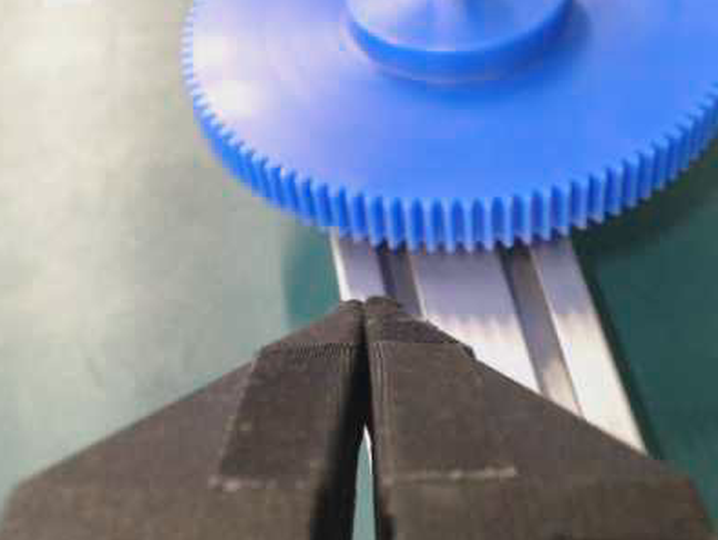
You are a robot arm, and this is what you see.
Given 18 centimetres, is point column 620, row 349 nearer the camera than that? True or false?
false

Which one is less deep in the scene, point column 620, row 524 or point column 234, row 154?
point column 620, row 524

From this vantage point, how far off is point column 609, row 320?
31.3 centimetres

Need the closer of point column 573, row 438 and point column 545, row 360 to the camera.
point column 573, row 438

Distance, point column 234, row 154 to point column 620, row 524?
22.8 centimetres

Give me the range from the camera to point column 502, row 73.
30.3 centimetres

How long would a straight line from point column 545, row 360 to point column 620, row 349 be?
2.7 centimetres

